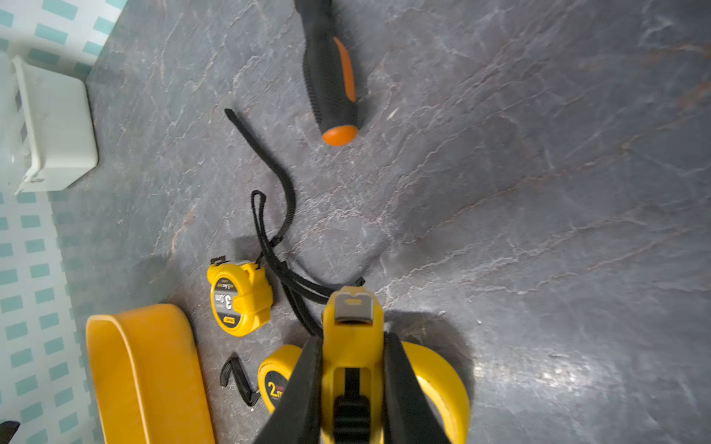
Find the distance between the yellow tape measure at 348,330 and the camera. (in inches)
It's roughly 3.2 inches from the lens.
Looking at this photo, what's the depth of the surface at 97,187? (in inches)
Close to 17.4 inches.
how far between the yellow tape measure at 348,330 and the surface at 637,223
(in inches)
About 5.1 inches, straight-line.
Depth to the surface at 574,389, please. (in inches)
Around 4.8 inches.
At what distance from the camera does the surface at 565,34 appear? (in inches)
I'd say 4.4 inches.
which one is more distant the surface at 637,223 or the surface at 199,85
The surface at 199,85, I'd say.
